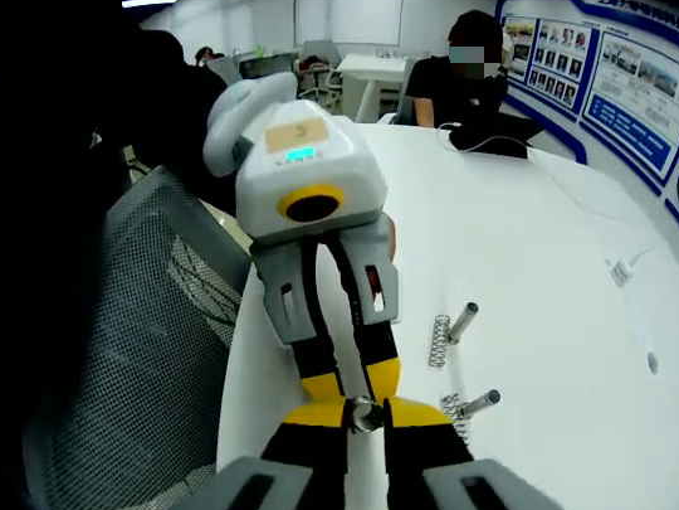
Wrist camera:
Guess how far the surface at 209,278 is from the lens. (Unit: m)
0.277 m
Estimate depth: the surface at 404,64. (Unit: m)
1.852 m
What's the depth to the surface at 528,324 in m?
0.239 m
